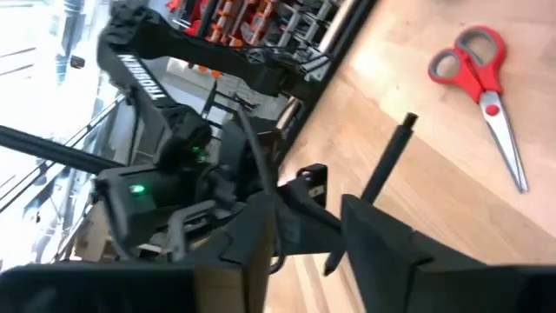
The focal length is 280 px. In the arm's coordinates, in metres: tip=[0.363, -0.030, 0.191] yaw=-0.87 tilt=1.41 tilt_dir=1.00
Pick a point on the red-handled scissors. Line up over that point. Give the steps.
Red-handled scissors: pixel (475, 76)
Going straight down, the gripper lands: right of the image
Gap right in the image ~ 0.059 m (as if seen from straight overhead; perspective puts the point's pixel left of the landing spot)
Gap up in the image ~ 0.195 m
Image right, in the arm's axes = (cos(yaw), sin(yaw)) = (cos(-0.87), sin(-0.87)) = (0.645, -0.764)
Image up, in the arm's axes = (-sin(yaw), cos(yaw)) = (0.764, 0.645)
Move = gap right * image right + gap up * image up = 0.059 * (0.645, -0.764) + 0.195 * (0.764, 0.645) = (0.187, 0.081) m
New position = tip + move = (0.363, -0.030) + (0.187, 0.081) = (0.550, 0.051) m
Distance to move = sqrt(0.187**2 + 0.081**2) = 0.204 m
Lined up before the move (within 0.02 m)? 0.204 >= 0.02, so no
